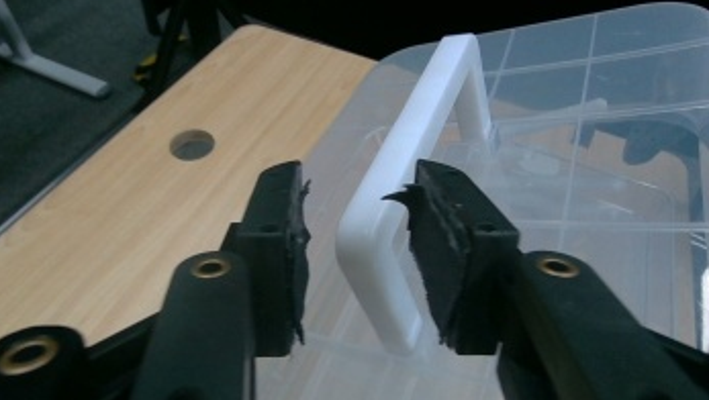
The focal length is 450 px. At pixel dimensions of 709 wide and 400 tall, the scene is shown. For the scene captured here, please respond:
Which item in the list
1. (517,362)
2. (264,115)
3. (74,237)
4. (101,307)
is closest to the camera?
(517,362)

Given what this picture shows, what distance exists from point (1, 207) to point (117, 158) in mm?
1035

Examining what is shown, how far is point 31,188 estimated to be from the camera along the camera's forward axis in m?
1.231

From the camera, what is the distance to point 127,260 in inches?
15.32

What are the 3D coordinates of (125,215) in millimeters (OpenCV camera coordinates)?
(-224, 15, 419)

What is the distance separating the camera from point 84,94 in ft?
4.852

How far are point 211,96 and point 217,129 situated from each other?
6.1 cm

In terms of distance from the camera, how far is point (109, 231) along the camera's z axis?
1.334 feet

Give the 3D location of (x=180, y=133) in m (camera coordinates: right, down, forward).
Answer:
(-0.199, -0.076, 0.496)

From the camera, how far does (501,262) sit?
0.269 ft

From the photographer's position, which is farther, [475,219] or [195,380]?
[475,219]

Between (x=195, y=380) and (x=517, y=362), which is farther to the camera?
(x=517, y=362)

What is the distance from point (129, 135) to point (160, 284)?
202 mm

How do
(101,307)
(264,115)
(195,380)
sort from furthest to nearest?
1. (264,115)
2. (101,307)
3. (195,380)

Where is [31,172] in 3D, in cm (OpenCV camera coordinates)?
(-96.8, -8.3, 126.3)

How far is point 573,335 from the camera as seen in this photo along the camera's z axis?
61mm

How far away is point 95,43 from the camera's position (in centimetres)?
166.7

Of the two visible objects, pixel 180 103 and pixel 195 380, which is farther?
pixel 180 103

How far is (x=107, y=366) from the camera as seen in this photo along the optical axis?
0.062m

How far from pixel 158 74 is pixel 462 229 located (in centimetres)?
155.8

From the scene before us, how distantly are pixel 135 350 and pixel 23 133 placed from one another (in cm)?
165.9

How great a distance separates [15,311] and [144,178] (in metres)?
0.166

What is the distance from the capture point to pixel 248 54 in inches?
23.60
